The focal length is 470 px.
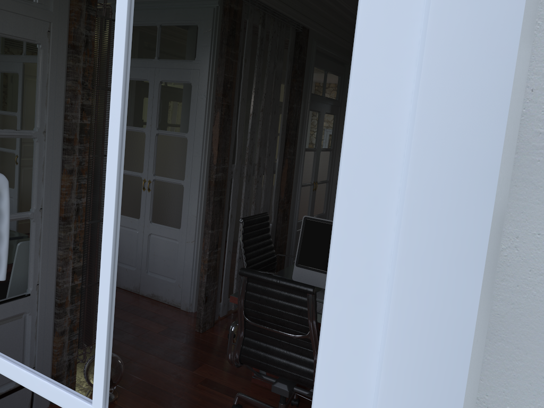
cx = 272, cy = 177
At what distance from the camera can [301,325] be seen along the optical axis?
2.35m

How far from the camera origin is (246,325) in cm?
255

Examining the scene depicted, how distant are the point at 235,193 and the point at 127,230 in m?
1.27

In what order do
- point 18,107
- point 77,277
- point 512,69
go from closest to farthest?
point 512,69 → point 18,107 → point 77,277

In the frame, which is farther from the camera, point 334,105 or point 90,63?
point 334,105

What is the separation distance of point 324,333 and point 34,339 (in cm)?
274

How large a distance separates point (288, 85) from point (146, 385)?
2998 mm

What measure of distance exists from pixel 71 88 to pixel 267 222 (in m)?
1.97

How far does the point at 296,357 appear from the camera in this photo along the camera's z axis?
96.2 inches

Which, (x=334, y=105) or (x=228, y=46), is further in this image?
(x=334, y=105)

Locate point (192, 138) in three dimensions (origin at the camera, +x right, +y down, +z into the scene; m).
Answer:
(-0.71, -0.34, 4.18)

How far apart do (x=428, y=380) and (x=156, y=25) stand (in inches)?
175

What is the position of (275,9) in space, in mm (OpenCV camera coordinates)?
(35, -1490, 4176)

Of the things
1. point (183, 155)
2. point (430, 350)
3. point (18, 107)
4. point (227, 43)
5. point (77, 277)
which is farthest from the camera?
point (183, 155)

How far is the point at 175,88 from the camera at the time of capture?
4.27m

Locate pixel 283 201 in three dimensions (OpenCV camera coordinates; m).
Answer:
(0.12, 0.24, 4.91)

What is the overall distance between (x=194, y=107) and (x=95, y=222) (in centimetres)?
164

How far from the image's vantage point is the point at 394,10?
35cm

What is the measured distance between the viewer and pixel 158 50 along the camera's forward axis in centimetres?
433

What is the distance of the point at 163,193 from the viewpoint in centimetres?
439

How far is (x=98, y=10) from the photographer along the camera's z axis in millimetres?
5358

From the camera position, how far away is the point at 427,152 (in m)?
0.33

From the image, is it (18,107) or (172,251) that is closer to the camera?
(18,107)
